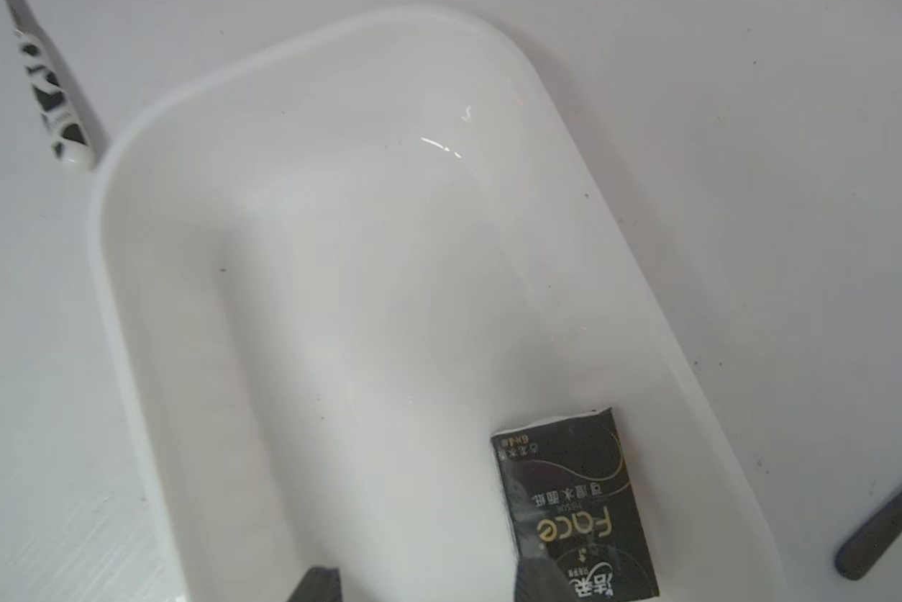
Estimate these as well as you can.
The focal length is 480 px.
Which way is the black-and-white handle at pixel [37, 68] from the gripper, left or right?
left
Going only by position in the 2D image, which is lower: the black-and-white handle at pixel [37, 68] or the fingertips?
the fingertips
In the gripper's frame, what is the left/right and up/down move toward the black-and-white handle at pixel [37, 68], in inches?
left 7.4 in and up 2.9 in
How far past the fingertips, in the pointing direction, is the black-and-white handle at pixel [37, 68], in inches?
8.5 in
